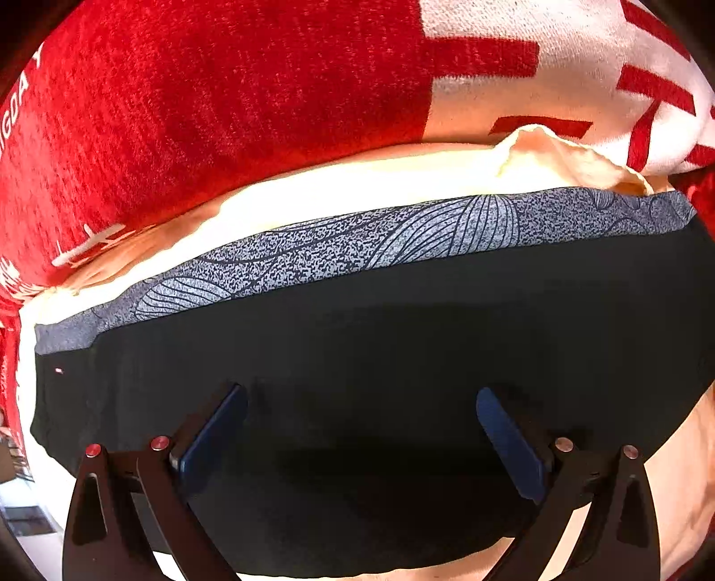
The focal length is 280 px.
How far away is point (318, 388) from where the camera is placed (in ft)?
0.449

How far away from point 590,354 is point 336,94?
0.183 metres

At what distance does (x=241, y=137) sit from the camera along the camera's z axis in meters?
0.110

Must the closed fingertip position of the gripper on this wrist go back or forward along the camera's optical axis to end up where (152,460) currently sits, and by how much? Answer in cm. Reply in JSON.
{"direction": "back", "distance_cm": 7.9}

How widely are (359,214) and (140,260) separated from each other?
0.206m

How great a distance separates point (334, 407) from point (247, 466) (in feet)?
0.208

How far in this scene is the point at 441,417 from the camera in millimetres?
120

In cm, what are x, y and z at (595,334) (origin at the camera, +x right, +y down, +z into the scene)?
(13.5, 1.7, 11.4)

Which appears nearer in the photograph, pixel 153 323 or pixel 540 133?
pixel 540 133

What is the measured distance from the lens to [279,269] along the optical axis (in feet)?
0.512

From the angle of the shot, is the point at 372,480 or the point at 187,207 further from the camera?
the point at 187,207

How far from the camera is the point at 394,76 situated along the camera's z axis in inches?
3.38

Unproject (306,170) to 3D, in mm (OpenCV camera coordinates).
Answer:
(-29, -74, 138)

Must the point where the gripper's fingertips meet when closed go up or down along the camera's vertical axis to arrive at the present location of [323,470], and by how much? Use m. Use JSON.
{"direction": "down", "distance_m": 0.048}

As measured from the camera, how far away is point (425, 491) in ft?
0.328

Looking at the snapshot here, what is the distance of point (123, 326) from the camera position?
0.187 metres

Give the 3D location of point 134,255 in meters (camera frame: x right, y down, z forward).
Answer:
(-0.209, -0.046, 0.192)

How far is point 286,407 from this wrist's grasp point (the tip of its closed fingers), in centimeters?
4.4

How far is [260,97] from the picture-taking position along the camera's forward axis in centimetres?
9.2

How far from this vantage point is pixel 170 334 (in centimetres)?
16.9

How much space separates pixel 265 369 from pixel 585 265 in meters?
0.204

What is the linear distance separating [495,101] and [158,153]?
174 mm

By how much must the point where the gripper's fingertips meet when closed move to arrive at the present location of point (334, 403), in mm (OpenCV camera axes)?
(-12, 15, 2)

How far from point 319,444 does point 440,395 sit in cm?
6.5
